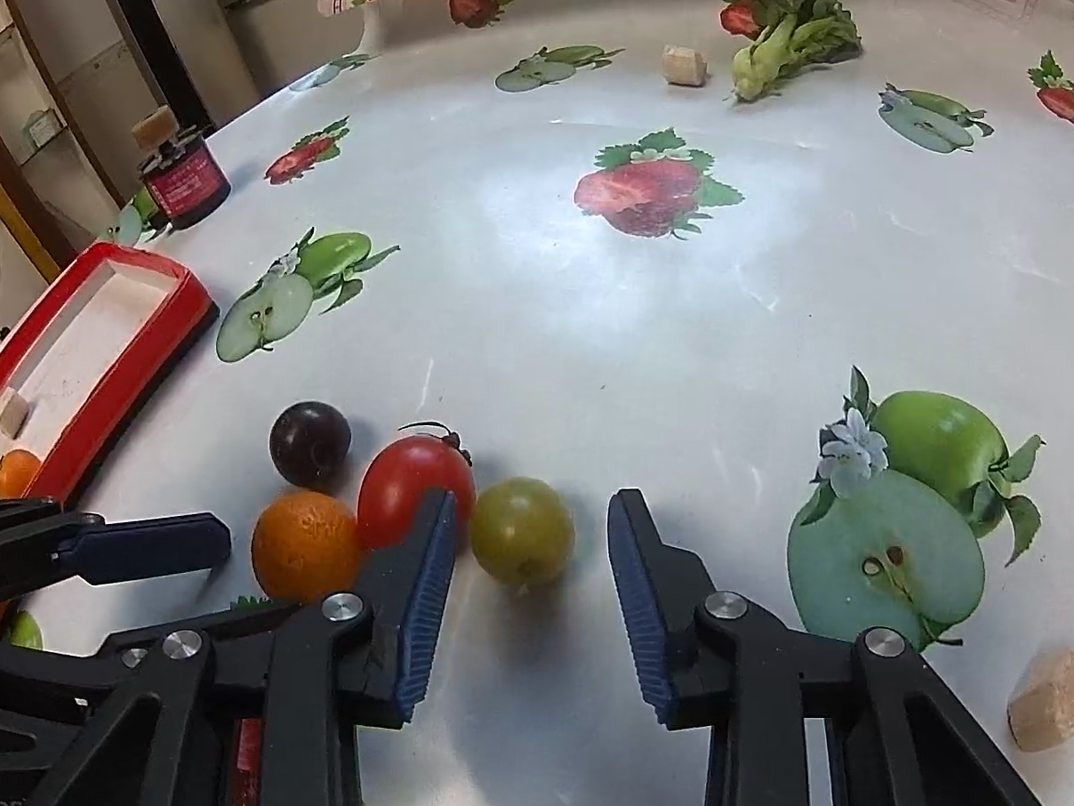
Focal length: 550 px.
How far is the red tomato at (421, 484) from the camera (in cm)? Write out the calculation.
Real size ≈ 3.1 cm
Edge pixels: (357, 502), (472, 470)
Apparent size = sqrt((472 - 357)^2 + (502 - 470)^2) = 119 px
Depth = focal length * real size / apparent size = 550 * 3.1 / 119 = 14.3 cm
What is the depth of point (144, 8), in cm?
116.6
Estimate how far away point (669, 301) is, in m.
0.187
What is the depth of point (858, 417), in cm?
14.0
